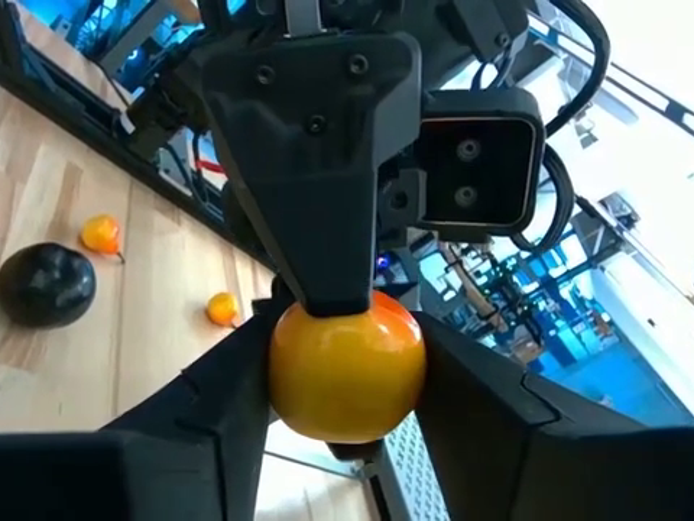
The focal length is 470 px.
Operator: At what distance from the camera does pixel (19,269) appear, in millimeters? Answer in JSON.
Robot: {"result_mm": 276}
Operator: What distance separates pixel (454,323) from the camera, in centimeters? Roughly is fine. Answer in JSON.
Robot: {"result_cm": 362}
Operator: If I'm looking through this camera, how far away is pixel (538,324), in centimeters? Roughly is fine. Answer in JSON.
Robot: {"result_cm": 423}
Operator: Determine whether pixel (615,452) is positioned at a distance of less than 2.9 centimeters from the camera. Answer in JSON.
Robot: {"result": false}
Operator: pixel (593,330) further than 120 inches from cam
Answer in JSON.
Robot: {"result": true}
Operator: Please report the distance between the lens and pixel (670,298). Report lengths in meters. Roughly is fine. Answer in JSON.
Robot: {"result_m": 3.98}
